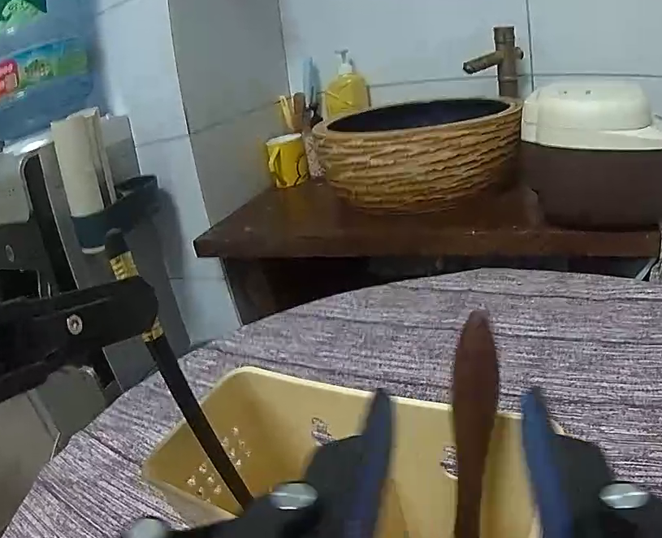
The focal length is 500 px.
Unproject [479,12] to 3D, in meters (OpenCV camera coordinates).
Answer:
(0.295, -0.563, 0.952)

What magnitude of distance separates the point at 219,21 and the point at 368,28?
1.140ft

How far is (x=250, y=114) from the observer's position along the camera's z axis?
3.505 feet

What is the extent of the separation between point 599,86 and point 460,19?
48.1cm

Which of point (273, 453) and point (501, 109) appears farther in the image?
point (501, 109)

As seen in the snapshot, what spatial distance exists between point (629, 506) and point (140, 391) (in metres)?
0.504

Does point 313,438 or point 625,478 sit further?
point 625,478

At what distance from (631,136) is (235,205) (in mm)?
771

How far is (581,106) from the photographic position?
0.546 metres

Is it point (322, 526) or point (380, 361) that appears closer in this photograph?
point (322, 526)

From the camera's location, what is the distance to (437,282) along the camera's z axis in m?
0.568

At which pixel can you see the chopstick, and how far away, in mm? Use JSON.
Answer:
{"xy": [196, 426], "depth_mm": 181}

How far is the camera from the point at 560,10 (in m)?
0.878

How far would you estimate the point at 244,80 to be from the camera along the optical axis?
1037mm

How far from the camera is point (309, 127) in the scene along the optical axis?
1147 millimetres

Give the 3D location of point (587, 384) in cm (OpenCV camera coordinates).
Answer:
(20.4, 9.5, 35.7)

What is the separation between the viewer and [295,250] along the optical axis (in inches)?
32.64

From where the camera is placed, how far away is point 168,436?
0.186 meters

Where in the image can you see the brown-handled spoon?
(474,401)
